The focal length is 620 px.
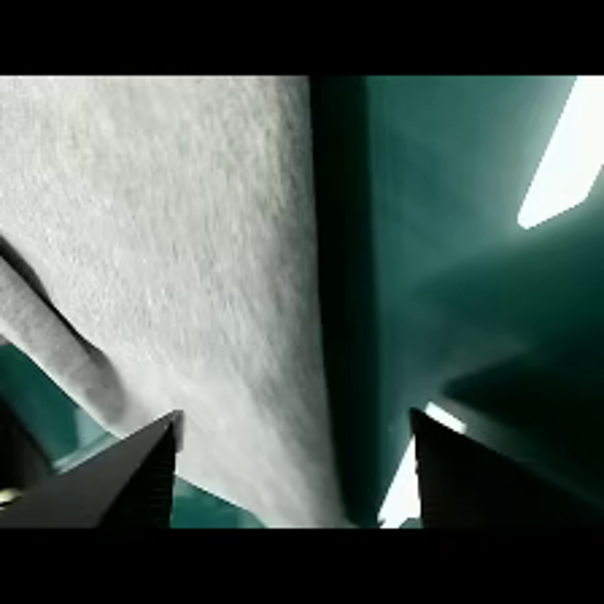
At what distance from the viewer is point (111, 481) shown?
12.4 cm

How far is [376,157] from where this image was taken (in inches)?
5.82

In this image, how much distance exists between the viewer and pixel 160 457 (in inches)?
5.78

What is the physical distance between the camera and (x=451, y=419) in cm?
16.4

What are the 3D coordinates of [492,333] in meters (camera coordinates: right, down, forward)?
(0.054, -0.001, 0.144)

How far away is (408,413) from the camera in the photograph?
0.581 feet

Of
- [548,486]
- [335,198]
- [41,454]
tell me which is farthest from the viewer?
[41,454]

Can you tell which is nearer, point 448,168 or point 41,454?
point 448,168

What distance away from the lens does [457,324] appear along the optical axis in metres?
0.151

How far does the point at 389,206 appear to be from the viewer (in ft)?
0.495

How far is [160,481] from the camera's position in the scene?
149 millimetres

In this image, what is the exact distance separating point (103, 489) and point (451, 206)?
96 millimetres

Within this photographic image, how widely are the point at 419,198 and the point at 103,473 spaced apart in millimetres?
93

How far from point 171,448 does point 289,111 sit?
8.6 centimetres

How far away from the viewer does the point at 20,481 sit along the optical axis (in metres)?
0.610

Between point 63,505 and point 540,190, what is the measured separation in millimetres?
110

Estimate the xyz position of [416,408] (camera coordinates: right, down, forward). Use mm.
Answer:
(42, 20, 170)

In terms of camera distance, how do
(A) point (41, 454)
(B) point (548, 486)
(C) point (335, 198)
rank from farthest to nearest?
(A) point (41, 454) → (C) point (335, 198) → (B) point (548, 486)

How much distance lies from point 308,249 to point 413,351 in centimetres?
3.9

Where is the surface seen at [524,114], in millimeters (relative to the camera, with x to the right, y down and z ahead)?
(51, -43, 120)

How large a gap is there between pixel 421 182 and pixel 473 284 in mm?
26

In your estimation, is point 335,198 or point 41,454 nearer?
point 335,198
